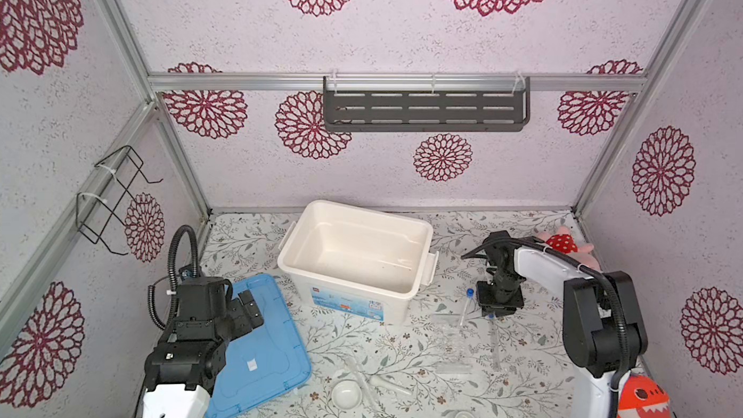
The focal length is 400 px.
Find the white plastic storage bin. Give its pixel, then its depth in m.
(337, 259), 1.116 m
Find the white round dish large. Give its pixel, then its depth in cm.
(346, 394), 86.5 cm
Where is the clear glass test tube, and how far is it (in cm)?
(378, 382), 88.4 cm
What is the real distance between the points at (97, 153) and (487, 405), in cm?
97.1
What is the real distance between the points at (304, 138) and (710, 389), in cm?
109.7
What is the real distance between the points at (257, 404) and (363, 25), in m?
0.856
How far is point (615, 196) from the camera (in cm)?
112.2
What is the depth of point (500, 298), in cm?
88.2
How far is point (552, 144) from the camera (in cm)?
111.7
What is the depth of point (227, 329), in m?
0.625
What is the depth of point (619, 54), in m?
0.920
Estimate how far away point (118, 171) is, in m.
0.810
